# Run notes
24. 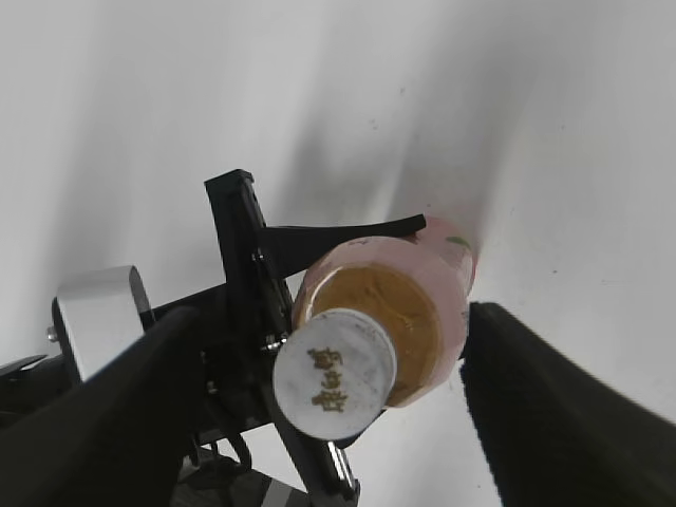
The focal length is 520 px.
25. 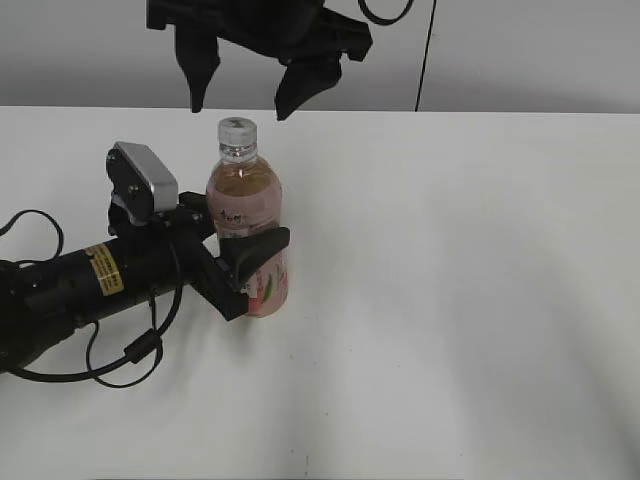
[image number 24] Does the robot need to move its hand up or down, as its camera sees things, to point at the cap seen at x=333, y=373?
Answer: Down from the camera's view.
